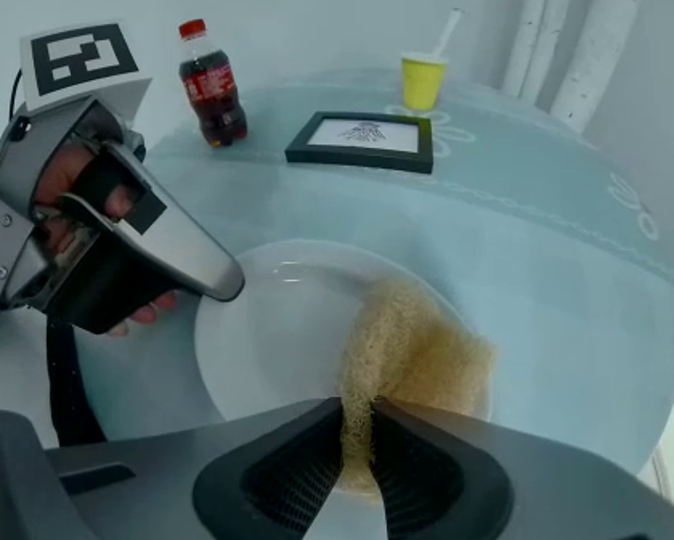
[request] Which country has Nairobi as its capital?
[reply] Kenya
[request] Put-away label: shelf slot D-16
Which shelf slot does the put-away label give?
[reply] The label gives shelf slot D-16.
[request] Need to know the nearer one: the yellow-brown sponge @ x=411, y=351 or point x=255, y=73.
[reply] the yellow-brown sponge @ x=411, y=351
[request] Camera-to-plate @ x=276, y=338 range?
[reply] 14.0 cm
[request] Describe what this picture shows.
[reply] A gripper holds a tan, fibrous sponge over a white plate on a table with a pale blue-green cloth, with a second hand-held gripper at the left and a bottle, a framed picture and a yellow cup further back.
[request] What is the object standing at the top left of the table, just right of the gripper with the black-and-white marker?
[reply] It is a bottle of dark soda with a red cap and a red label.
